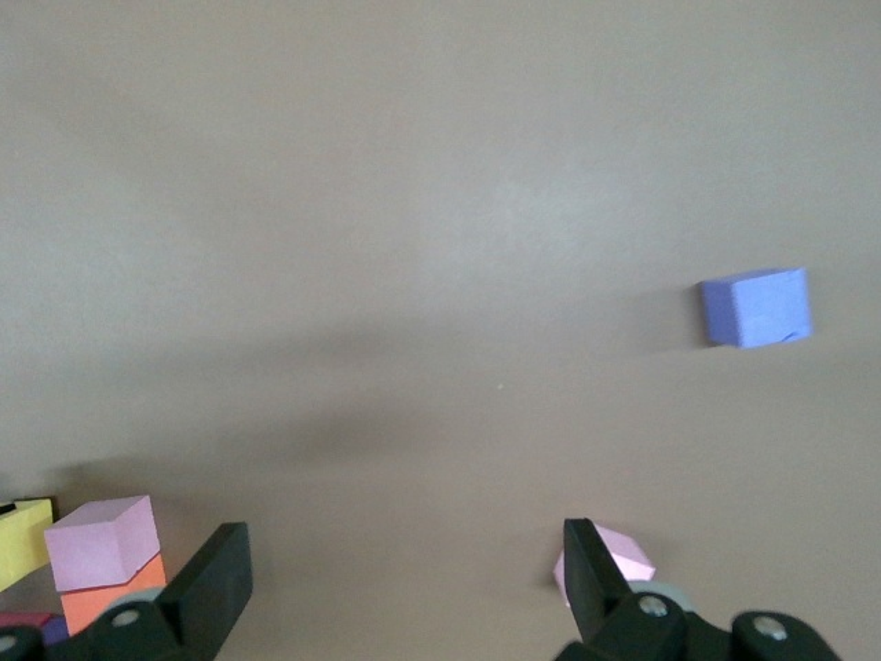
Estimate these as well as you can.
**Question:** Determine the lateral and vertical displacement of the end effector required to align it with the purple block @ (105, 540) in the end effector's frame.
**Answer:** 29.0 cm left; 16.2 cm down

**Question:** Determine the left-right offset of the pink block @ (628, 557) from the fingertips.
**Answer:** 18.1 cm right

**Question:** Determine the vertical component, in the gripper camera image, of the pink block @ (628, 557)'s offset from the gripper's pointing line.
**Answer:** 18.0 cm down

